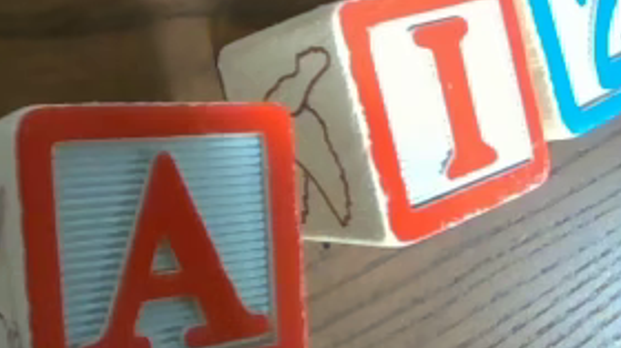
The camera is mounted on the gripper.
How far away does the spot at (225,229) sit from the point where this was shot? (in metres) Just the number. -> 0.073
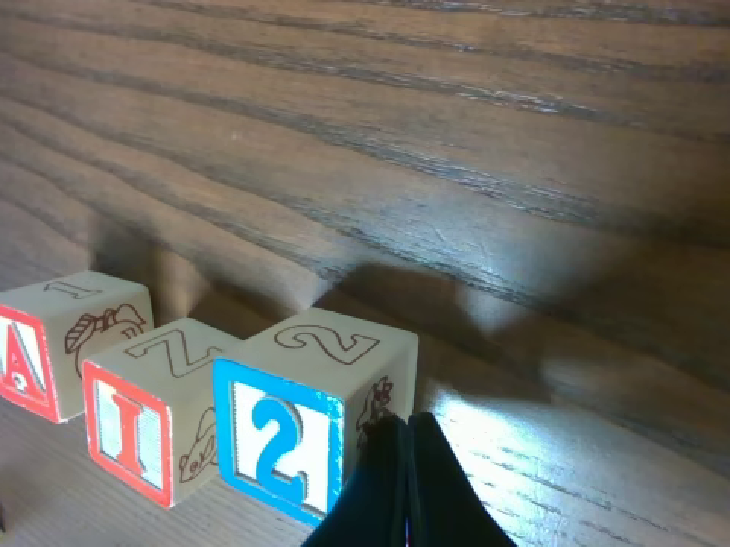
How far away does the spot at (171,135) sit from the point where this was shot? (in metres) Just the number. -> 0.128
